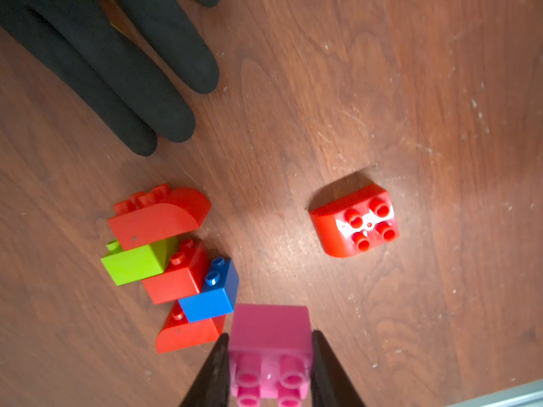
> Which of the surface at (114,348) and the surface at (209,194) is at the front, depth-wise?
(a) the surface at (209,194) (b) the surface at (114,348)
a
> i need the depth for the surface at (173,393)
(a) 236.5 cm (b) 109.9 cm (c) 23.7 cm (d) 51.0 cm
c
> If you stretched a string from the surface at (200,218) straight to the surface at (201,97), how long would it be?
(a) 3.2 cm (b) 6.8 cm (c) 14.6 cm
b
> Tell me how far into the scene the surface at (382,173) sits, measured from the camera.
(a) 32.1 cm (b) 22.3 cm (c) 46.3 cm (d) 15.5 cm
d
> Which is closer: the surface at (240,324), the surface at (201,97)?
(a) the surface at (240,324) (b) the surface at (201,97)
a
